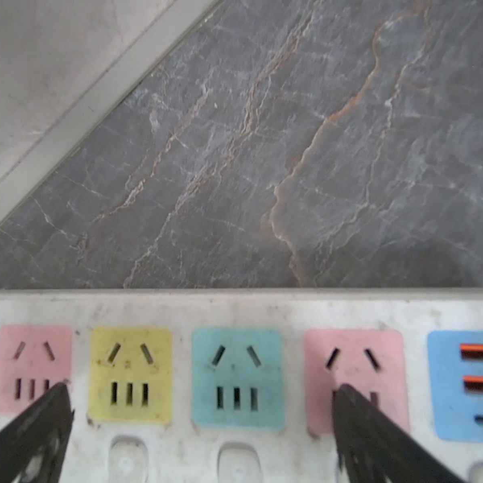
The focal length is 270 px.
end effector to the power strip axial (millimetres)	10
